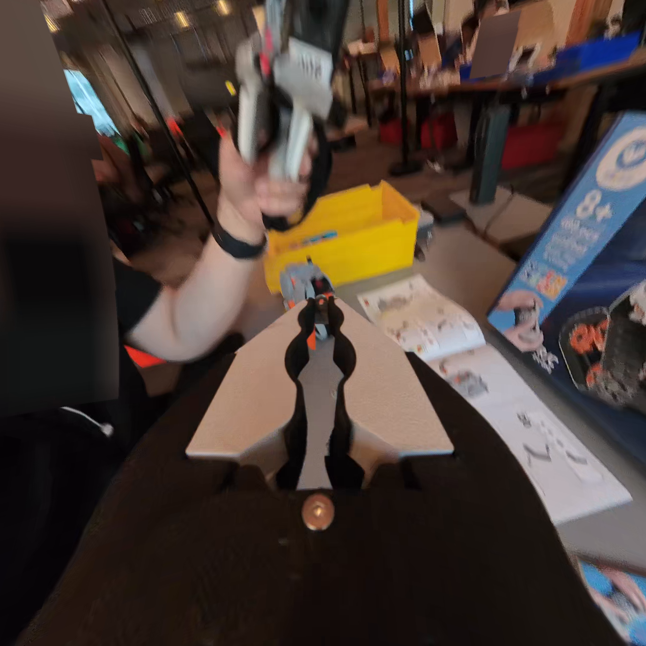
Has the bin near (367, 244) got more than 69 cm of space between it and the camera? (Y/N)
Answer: N.
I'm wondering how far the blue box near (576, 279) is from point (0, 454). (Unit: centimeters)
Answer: 52.5 cm.
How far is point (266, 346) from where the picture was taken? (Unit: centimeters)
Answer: 9.8 cm.
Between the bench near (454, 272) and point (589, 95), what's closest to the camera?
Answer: The bench near (454, 272).
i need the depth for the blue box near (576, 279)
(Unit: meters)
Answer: 0.266 m.
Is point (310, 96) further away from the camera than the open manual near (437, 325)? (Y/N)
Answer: N.
